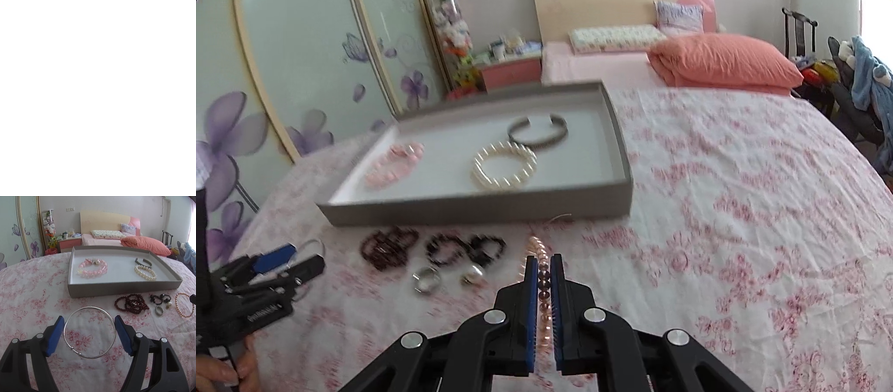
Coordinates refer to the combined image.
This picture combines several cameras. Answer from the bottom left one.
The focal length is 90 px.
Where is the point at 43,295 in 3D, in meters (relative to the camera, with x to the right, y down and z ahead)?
(-0.115, 0.003, 0.171)

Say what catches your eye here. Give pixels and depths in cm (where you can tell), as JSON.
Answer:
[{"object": "floral bedspread", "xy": [22, 301], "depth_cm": 15.4}, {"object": "silver bangle", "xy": [89, 332]}]

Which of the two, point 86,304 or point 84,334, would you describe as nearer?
point 84,334

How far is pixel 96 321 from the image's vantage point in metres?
0.143

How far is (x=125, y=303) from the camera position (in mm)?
168

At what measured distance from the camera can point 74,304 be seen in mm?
163

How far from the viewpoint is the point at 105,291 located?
17.0 cm

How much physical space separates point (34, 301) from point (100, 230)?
1987 millimetres

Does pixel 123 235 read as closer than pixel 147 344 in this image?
No

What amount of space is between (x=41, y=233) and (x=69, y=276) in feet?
6.914

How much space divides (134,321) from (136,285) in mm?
70

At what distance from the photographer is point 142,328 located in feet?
0.451

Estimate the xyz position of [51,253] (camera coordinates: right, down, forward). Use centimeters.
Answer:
(-87.6, -79.5, 151.1)

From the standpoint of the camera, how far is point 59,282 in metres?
0.202

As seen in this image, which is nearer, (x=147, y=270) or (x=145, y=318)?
(x=145, y=318)

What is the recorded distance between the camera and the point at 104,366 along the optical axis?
0.314ft

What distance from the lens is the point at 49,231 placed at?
1.363m

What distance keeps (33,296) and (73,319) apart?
0.110m
